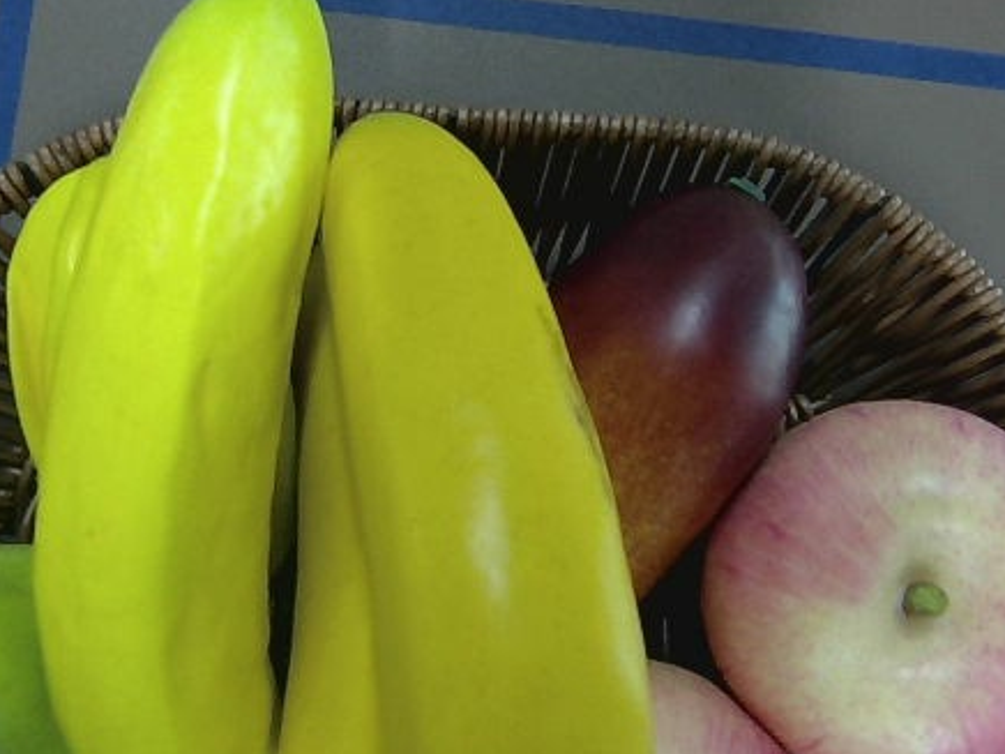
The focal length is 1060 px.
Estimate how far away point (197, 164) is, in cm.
17.0
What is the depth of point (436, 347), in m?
0.15
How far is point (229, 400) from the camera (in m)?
0.17
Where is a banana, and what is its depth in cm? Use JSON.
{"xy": [510, 653], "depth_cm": 13.4}
